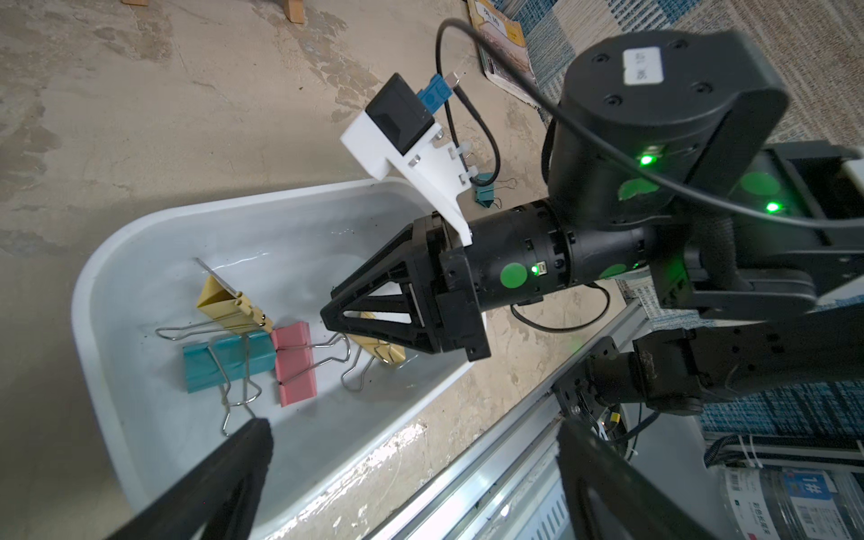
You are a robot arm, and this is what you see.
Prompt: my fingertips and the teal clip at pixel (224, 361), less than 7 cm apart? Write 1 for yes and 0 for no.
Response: 0

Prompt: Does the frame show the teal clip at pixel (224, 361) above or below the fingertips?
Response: above

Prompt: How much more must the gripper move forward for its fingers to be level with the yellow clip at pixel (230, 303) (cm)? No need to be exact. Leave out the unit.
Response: 8

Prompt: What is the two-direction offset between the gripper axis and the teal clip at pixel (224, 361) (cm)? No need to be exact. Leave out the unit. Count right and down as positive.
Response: (-12, 5)

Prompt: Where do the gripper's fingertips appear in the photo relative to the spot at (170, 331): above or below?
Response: below

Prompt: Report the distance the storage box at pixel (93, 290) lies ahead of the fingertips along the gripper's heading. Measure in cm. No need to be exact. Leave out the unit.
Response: 5

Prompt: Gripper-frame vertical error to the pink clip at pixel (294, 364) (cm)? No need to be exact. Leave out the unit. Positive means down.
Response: 7

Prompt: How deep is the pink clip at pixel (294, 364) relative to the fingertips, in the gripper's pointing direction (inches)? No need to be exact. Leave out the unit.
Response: 4

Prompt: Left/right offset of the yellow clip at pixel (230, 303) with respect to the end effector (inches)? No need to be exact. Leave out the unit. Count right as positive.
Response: -4

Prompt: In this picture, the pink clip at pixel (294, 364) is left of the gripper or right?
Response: left

